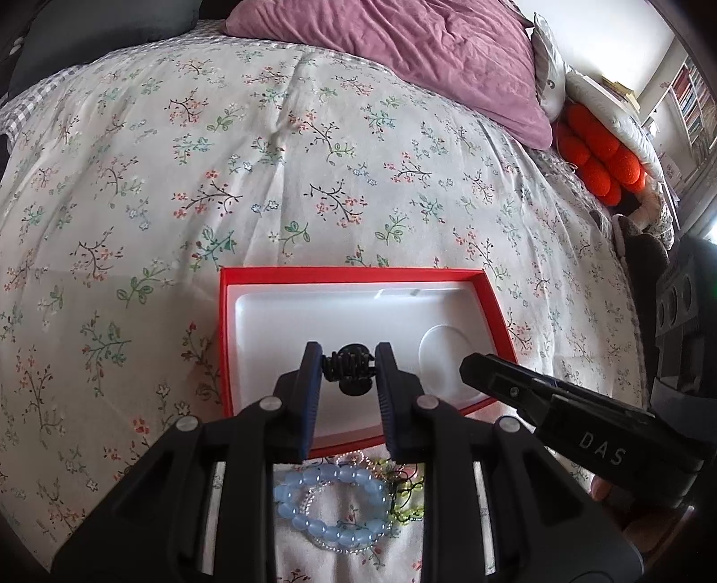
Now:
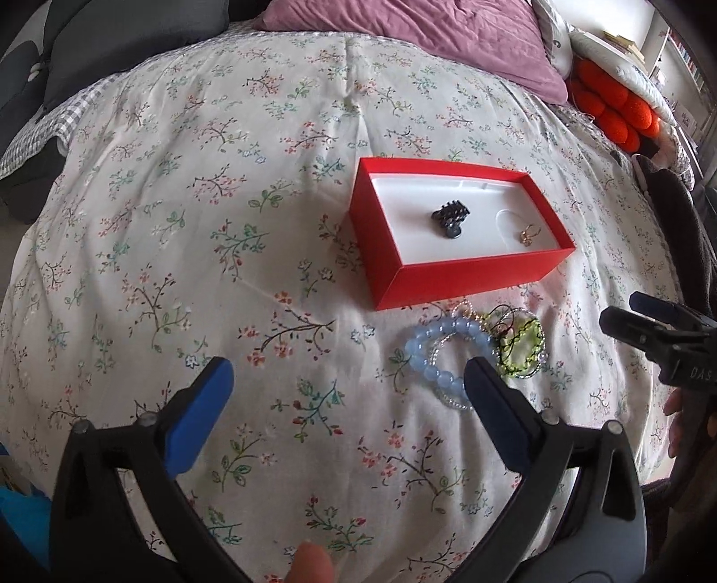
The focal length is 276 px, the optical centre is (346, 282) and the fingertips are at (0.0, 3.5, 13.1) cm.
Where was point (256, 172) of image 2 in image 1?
[136, 245]
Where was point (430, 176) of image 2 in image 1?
[332, 286]
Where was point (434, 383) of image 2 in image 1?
[303, 531]
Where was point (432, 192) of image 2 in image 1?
[332, 310]
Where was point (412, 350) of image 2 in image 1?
[281, 496]
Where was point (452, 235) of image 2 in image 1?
[351, 392]
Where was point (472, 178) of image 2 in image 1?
[397, 283]
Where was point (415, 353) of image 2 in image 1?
[284, 500]
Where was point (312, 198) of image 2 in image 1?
[182, 295]
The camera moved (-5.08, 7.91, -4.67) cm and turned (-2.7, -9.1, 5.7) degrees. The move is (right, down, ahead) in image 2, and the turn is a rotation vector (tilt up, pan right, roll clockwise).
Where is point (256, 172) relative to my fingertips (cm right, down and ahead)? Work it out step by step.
Same point in image 1: (136, 245)
Lens distortion: too large to triangulate
Estimated depth ≈ 22.9 cm
Right of the camera ≈ -8.2 cm
Down from the camera ≈ -10.0 cm
From the fingertips = (right, down, depth) - fingertips = (-8.2, -10.0, 22.9) - (0.0, 3.5, 13.1) = (-8.2, -13.5, 9.8) cm
If I closed now, would that point be between the fingertips? no
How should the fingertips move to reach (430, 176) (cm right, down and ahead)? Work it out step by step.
Same point in image 1: (332, 286)
Lens distortion: too large to triangulate
Estimated depth ≈ 20.1 cm
Right of the camera ≈ 6.7 cm
Down from the camera ≈ -8.4 cm
From the fingertips = (right, down, depth) - fingertips = (6.7, -8.4, 20.1) - (0.0, 3.5, 13.1) = (6.7, -11.9, 7.0) cm
If I closed now, would that point be between the fingertips? no
